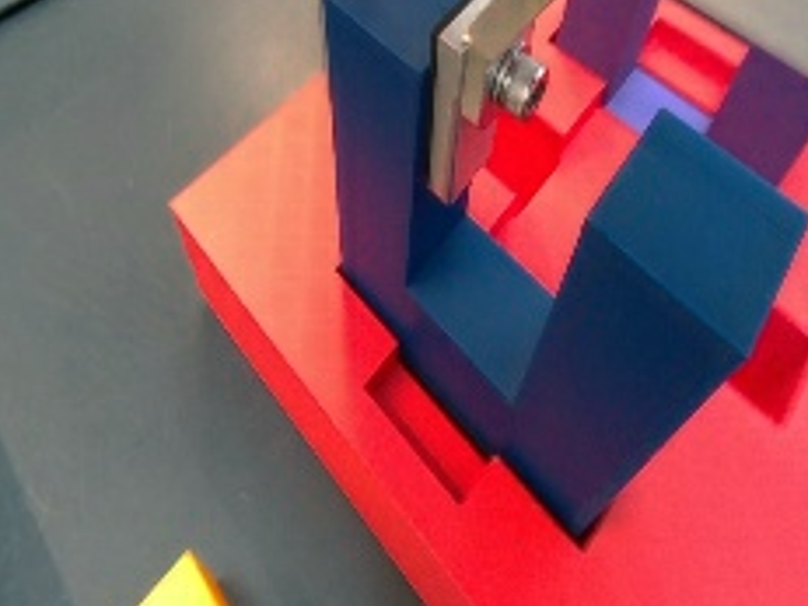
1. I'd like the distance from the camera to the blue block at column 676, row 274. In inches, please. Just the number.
3.8
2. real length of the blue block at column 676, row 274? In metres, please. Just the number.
0.093
